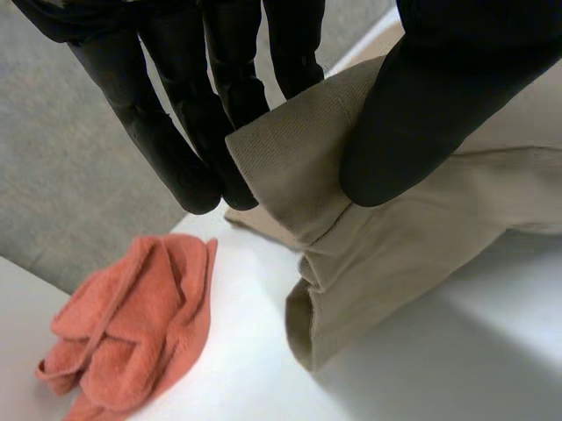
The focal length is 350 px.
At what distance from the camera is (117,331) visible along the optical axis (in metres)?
0.331

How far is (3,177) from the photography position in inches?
21.55

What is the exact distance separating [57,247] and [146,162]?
0.223 m

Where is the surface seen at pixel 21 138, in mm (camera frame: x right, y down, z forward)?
(-409, -119, 537)

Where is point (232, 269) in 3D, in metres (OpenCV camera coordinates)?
(-0.057, 0.065, 0.398)

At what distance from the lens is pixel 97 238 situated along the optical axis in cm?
63.5

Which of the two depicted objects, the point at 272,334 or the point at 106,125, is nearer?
the point at 272,334

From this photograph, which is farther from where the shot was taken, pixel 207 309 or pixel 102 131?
pixel 102 131

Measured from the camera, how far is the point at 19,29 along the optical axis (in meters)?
0.490

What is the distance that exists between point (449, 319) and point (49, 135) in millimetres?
617

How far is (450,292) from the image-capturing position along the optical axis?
205mm

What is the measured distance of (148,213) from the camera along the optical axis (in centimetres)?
65.1

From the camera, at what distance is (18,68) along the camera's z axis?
505 mm

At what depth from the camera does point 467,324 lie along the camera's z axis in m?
0.187

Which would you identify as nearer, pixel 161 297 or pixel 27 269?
pixel 161 297

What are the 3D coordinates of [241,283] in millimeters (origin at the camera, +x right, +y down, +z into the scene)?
(-42, 75, 366)

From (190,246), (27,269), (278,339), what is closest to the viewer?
(278,339)

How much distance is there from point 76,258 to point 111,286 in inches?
13.17

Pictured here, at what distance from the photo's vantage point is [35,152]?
55.0 centimetres

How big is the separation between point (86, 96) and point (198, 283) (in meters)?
0.383

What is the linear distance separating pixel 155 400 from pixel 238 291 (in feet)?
0.401

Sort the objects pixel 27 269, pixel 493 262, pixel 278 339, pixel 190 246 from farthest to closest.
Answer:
pixel 27 269 > pixel 190 246 > pixel 278 339 > pixel 493 262
